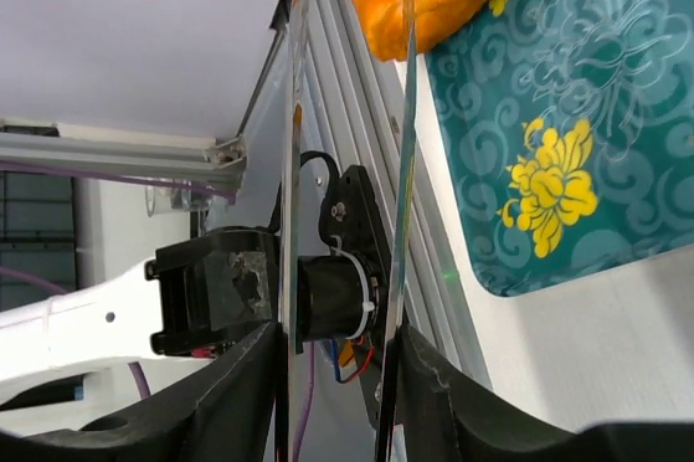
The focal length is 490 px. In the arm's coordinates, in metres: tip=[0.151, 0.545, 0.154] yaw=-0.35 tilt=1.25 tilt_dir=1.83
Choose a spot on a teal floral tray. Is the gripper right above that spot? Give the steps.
Teal floral tray: at (596, 98)
Going straight down, the gripper lands at: (599, 319)
Offset right in the image ≈ 0.005 m
Offset up in the image ≈ 0.095 m
Image right, in the arm's axes = (cos(yaw), sin(yaw)) = (cos(-0.35), sin(-0.35)) = (0.939, -0.343)
Image up, in the arm's axes = (-sin(yaw), cos(yaw)) = (0.343, 0.939)
Move = offset right × image right + offset up × image up = 0.005 × (0.939, -0.343) + 0.095 × (0.343, 0.939) = (0.037, 0.087) m
Goal = tip + move = (0.151, 0.545) + (0.037, 0.087) = (0.188, 0.632) m
Length of the move = √(0.037² + 0.087²) = 0.095 m
Lined up (within 0.02 m)? 0.095 ≥ 0.02, so no
